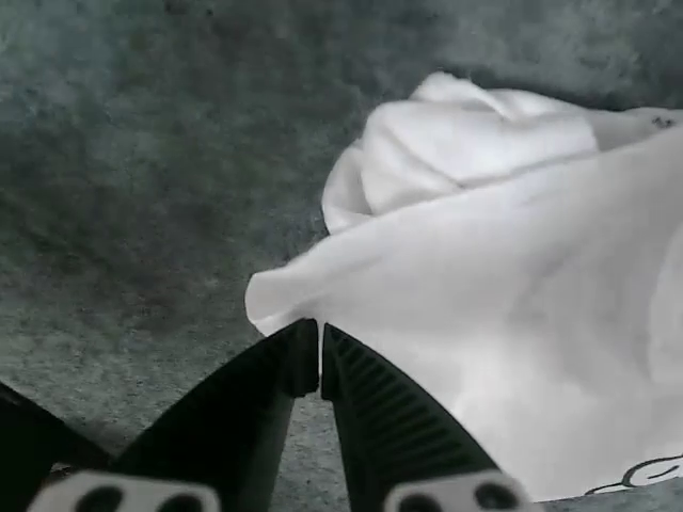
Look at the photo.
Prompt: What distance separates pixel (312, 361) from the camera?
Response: About 12.6 cm.

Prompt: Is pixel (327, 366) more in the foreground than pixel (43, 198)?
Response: Yes.

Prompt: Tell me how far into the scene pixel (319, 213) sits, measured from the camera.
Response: About 14.9 cm.

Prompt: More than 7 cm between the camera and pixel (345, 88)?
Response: Yes.

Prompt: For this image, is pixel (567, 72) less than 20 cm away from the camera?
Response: Yes.

